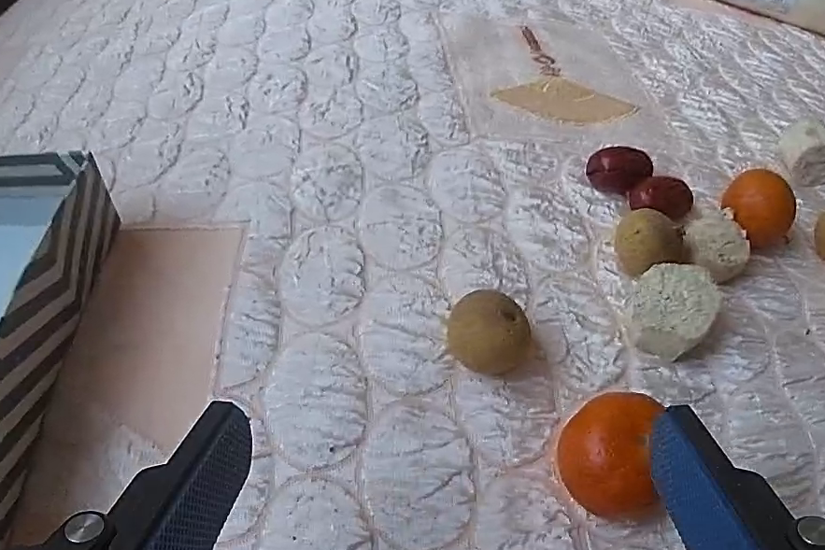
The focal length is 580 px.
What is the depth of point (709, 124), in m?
0.276
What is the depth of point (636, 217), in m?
0.196
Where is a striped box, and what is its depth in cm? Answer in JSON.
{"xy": [56, 293], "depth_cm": 15.2}
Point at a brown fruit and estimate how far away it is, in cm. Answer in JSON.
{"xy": [488, 332], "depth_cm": 15.9}
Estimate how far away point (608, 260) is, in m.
0.208
